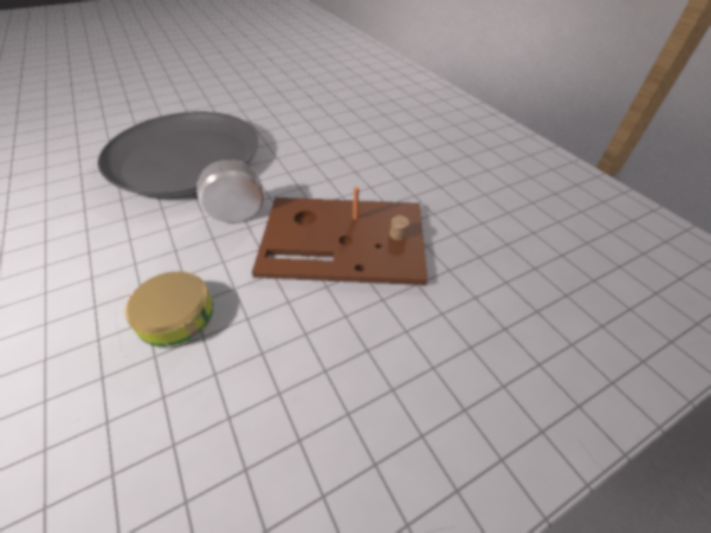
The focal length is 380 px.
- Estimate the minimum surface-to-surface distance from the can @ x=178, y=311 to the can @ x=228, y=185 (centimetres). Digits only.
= 11
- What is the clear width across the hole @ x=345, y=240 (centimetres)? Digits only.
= 2
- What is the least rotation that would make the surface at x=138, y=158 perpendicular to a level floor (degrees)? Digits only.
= 90
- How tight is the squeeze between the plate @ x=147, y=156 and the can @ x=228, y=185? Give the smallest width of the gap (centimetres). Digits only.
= 3
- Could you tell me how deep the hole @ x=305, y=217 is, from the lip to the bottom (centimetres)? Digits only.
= 1
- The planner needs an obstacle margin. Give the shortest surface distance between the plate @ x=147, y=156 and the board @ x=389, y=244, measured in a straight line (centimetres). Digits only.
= 8
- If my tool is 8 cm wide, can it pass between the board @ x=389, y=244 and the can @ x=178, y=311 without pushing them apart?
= no
